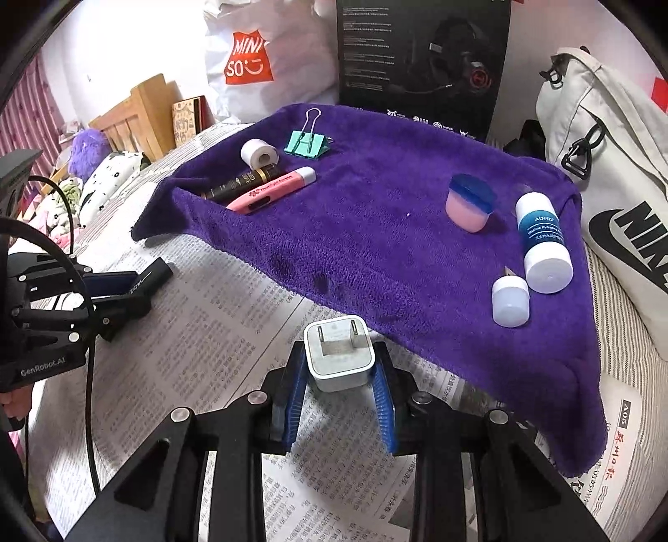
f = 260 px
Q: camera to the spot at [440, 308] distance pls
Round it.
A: 10 cm
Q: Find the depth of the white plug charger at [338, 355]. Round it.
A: 10 cm
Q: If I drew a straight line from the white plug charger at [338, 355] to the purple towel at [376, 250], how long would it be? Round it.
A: 8 cm
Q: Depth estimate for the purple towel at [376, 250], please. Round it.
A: 16 cm
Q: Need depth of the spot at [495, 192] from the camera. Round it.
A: 20 cm
